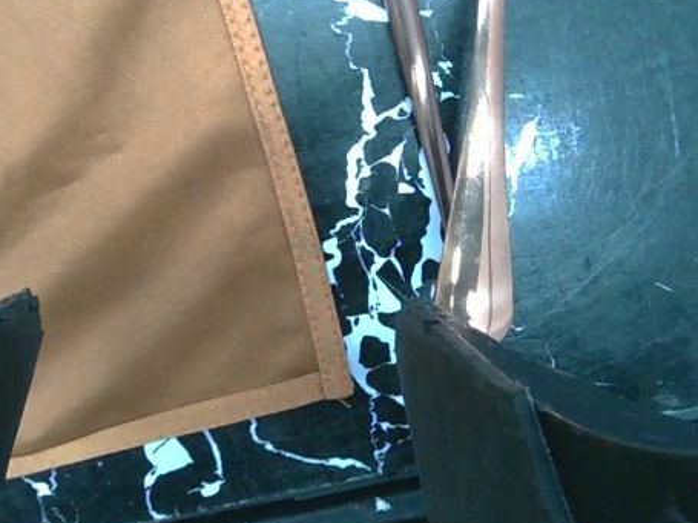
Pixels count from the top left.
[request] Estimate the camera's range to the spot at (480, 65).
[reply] It's about 16.8 cm away.
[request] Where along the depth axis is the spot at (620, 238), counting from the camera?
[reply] That's 19.4 cm.
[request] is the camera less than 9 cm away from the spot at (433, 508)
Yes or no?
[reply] No.
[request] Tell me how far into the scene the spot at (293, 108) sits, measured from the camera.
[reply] 17.7 cm, roughly.
